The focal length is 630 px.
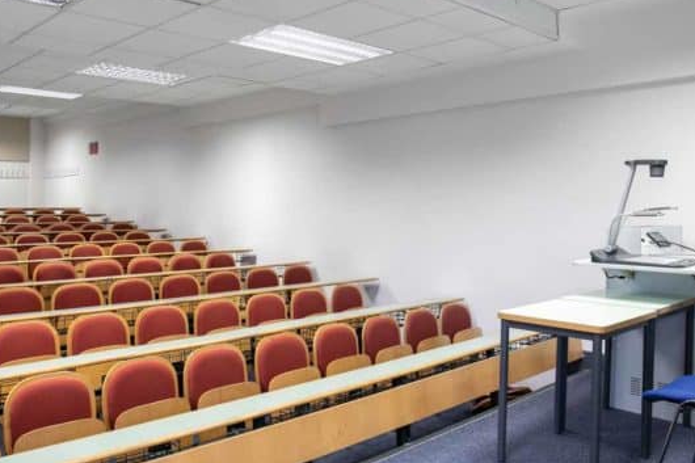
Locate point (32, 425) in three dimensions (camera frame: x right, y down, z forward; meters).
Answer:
(-1.49, 0.91, 2.82)

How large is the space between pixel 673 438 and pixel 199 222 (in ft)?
24.5

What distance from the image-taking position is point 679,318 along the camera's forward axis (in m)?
4.57

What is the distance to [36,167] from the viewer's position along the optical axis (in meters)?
13.6

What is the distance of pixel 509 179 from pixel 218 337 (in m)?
3.74

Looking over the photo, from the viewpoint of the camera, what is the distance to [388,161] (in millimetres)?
7735

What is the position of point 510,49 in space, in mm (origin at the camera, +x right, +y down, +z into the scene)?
(1430, -1666, 5874)

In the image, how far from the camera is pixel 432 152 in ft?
24.0

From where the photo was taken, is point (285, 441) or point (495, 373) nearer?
point (285, 441)

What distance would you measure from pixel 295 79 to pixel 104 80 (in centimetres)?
269

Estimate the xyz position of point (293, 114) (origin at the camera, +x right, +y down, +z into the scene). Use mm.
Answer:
(-808, -1675, 8819)

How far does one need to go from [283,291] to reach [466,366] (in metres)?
2.60

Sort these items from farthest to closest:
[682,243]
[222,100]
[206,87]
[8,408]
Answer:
[222,100] → [206,87] → [682,243] → [8,408]

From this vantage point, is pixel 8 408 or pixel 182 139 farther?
pixel 182 139

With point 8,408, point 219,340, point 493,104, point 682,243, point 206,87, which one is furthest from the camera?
point 206,87

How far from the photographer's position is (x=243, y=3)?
14.3ft

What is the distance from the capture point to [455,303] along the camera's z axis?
6277 millimetres

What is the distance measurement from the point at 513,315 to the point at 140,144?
9.15m

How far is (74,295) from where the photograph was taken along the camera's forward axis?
5.39 m

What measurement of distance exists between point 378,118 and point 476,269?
2113 millimetres

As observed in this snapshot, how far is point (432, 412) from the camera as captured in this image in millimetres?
4107

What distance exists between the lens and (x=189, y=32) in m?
5.11

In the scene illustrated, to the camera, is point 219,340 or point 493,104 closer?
point 219,340
